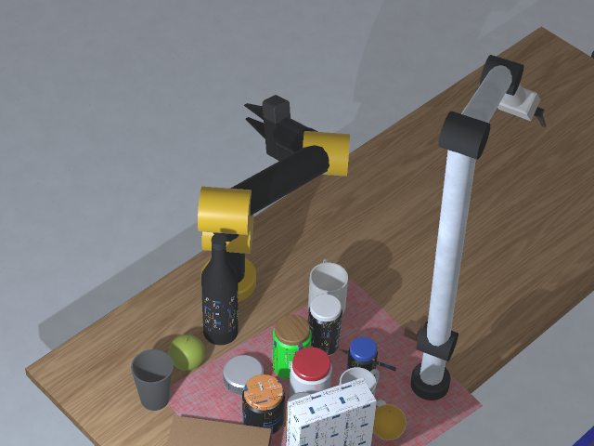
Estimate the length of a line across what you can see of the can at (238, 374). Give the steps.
True span ~ 8.4 cm
Opposite edges: (226, 386), (254, 359)
Span in the image = sqrt((254 - 226)**2 + (386 - 359)**2) = 39 px
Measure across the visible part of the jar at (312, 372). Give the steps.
True span ~ 8.2 cm
Opposite edges: (290, 372), (331, 372)
Span in the image = 331 - 290 = 41 px
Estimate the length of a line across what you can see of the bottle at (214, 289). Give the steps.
True span ~ 7.3 cm
Opposite edges: (201, 290), (237, 289)
Span in the image = sqrt((237 - 201)**2 + (290 - 289)**2) = 36 px
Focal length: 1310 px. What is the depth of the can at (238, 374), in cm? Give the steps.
Distance = focal length * true span / span in the image = 1310 * 8.4 / 39 = 282.2 cm
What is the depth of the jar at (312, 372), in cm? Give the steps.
Distance = focal length * true span / span in the image = 1310 * 8.2 / 41 = 262.0 cm
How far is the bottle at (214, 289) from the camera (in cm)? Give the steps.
Distance = focal length * true span / span in the image = 1310 * 7.3 / 36 = 265.6 cm
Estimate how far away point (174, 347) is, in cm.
275.4
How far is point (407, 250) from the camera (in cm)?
304.3
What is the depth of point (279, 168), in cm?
279.6
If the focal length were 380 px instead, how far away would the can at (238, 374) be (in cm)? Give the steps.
Distance = focal length * true span / span in the image = 380 * 8.4 / 39 = 81.8 cm
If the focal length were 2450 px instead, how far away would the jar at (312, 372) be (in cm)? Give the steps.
Distance = focal length * true span / span in the image = 2450 * 8.2 / 41 = 490.0 cm
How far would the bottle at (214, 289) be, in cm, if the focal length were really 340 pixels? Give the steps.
Distance = focal length * true span / span in the image = 340 * 7.3 / 36 = 68.9 cm
